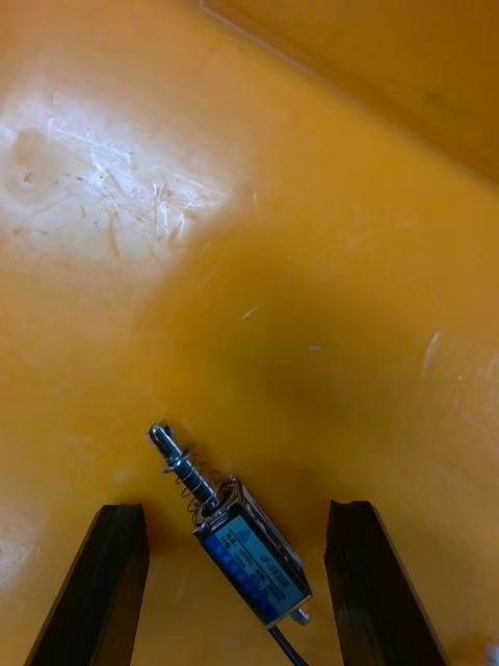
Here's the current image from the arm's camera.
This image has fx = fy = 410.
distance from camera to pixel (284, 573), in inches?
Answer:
3.6
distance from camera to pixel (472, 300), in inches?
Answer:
4.2
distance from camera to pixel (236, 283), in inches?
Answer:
4.0
